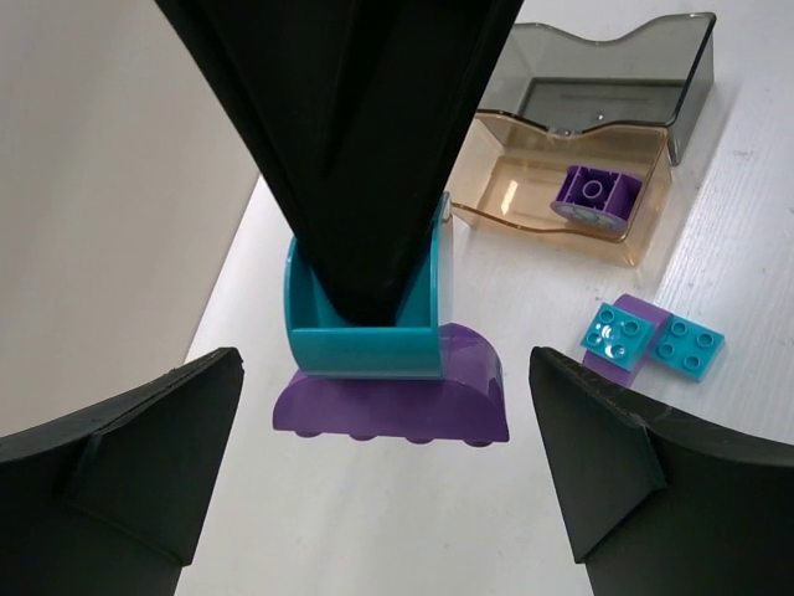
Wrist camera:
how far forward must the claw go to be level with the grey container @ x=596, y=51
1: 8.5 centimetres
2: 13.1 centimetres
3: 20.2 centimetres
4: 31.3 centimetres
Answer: 4
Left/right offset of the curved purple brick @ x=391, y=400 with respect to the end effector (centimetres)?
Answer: Right 0.3 centimetres.
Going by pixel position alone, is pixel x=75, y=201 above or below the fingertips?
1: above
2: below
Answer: 1
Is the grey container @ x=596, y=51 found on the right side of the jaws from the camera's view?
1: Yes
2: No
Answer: 1
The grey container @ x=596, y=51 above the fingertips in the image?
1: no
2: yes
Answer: 2
